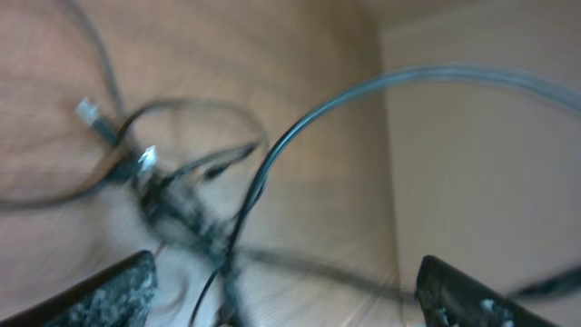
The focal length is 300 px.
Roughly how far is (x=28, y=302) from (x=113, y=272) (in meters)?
0.12

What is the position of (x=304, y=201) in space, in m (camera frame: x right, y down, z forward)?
(0.018, 0.048, 0.387)

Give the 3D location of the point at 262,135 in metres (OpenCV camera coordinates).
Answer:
(-0.031, -0.031, 0.326)

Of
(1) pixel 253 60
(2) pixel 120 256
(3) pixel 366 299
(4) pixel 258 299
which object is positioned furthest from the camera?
(3) pixel 366 299

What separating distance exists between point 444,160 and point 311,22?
1.576ft

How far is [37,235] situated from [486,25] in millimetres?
843

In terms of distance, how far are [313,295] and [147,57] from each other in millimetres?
332

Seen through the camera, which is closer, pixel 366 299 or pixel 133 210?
pixel 133 210

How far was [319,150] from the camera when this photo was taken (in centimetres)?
43.6

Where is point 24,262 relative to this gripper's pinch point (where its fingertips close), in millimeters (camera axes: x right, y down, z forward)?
(-135, 16, 54)

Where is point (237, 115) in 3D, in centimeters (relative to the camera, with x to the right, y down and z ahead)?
(-5.3, -4.8, 29.4)

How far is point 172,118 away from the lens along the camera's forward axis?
0.756 ft

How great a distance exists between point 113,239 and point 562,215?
0.79m

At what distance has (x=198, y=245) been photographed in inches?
9.43

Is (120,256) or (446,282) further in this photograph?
(120,256)

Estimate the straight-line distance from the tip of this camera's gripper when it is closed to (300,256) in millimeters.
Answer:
284

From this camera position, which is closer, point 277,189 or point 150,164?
point 150,164

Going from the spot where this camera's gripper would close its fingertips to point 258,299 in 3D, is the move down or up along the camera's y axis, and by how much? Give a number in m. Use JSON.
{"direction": "down", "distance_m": 0.102}

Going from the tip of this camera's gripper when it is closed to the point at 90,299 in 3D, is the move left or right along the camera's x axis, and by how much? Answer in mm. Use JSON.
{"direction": "left", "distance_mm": 43}

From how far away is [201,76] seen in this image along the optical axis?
0.26 meters

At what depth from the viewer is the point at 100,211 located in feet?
0.59

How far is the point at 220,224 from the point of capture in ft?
0.86

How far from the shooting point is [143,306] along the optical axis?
0.09 metres

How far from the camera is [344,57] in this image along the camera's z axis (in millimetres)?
561

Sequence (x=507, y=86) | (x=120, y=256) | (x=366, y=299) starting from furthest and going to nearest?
(x=507, y=86), (x=366, y=299), (x=120, y=256)

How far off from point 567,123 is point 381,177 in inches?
15.05

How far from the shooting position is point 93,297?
2.58 inches
